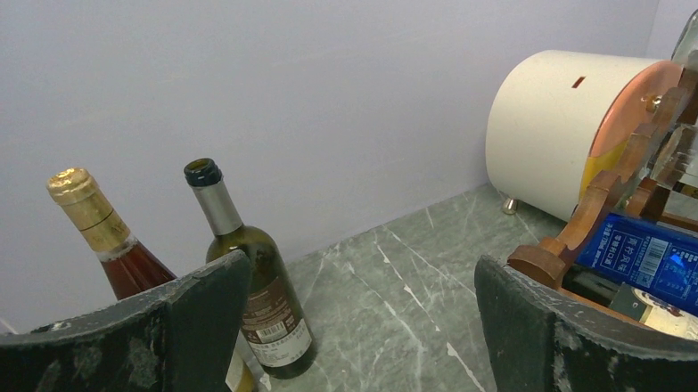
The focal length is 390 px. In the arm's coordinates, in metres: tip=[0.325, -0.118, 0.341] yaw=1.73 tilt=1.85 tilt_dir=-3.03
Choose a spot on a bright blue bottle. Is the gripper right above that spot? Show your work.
Bright blue bottle: at (693, 272)
Spot straight below the gripper: below the picture
Offset right in the picture ≈ 0.232 m
Offset up in the picture ≈ 0.107 m
Picture right, in the arm's axes = (cos(yaw), sin(yaw)) = (cos(1.73), sin(1.73)) = (-0.159, 0.987)
Picture up, in the arm's axes = (-sin(yaw), cos(yaw)) = (-0.987, -0.159)
Move = offset right × picture right + offset up × picture up = 0.232 × (-0.159, 0.987) + 0.107 × (-0.987, -0.159) = (-0.142, 0.212) m
Target = tip + move = (0.325, -0.118) + (-0.142, 0.212) = (0.183, 0.094) m
Length of the move = √((-0.142)² + 0.212²) = 0.255 m
Lined up (within 0.02 m)? 0.255 ≥ 0.02, so no
